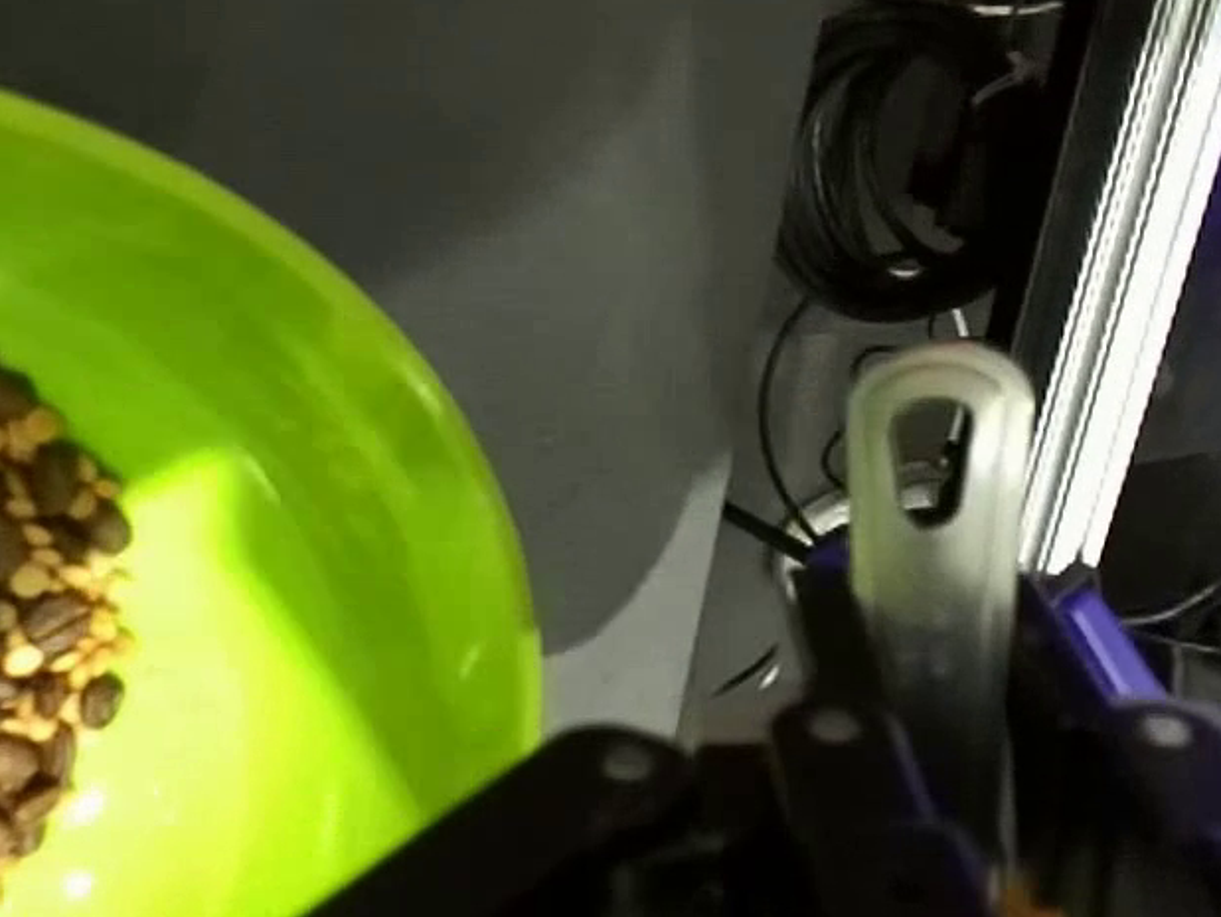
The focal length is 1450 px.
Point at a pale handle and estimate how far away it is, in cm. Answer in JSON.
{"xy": [927, 544], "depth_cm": 15.4}
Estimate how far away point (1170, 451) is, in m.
0.627
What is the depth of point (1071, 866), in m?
0.132
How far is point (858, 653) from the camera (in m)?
0.145
